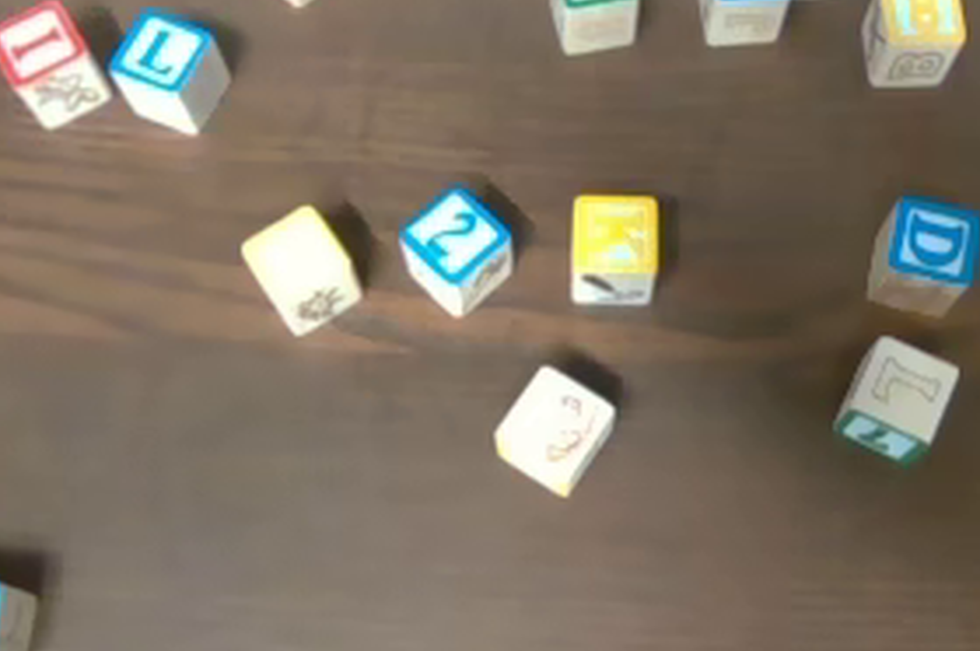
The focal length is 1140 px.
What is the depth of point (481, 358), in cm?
42.6
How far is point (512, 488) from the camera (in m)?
0.41
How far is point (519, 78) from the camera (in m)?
0.46
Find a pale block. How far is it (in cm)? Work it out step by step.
Position in the image: (299, 260)
Opposite edges: (275, 225), (335, 316)
Size in pixels = √((335 - 275)² + (316 - 225)²) = 109 px
Real size ≈ 3.9 cm
Distance = focal length · real size / size in pixels = 1140 · 3.9 / 109 = 40.8 cm
